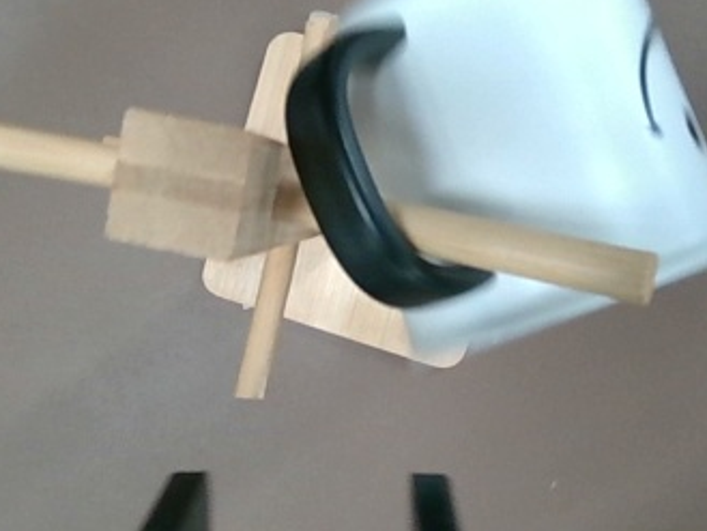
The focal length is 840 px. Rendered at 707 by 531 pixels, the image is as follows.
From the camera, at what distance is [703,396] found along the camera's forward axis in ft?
1.551

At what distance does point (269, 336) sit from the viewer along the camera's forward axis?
0.905 feet

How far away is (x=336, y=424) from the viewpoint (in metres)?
0.502

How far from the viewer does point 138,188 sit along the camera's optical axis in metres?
0.159

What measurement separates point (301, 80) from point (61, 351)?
403 millimetres

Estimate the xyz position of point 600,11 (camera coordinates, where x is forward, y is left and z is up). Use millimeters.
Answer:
(185, -56, 57)

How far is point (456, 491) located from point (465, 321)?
0.339 metres

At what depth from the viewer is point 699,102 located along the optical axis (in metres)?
0.463

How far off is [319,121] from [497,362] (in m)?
0.348

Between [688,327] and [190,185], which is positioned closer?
[190,185]

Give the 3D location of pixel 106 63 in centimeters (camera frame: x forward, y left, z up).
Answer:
(50.5, 15.1, 12.4)

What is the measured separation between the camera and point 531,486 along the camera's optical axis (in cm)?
48.9

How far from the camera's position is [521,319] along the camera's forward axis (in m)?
0.182

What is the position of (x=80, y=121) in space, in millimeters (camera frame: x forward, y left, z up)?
(510, 168, 89)

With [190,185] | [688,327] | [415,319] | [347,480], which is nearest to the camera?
[190,185]

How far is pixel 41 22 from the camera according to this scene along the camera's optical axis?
509mm

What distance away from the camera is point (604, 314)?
18.79 inches

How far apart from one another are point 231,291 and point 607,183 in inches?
13.42

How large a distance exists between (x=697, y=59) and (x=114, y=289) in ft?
1.208

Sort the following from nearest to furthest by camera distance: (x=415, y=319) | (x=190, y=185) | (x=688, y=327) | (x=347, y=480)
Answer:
(x=190, y=185) → (x=415, y=319) → (x=688, y=327) → (x=347, y=480)

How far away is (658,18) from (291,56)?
0.211 m

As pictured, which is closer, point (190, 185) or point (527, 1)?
point (190, 185)

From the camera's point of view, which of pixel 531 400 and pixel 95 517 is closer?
pixel 531 400
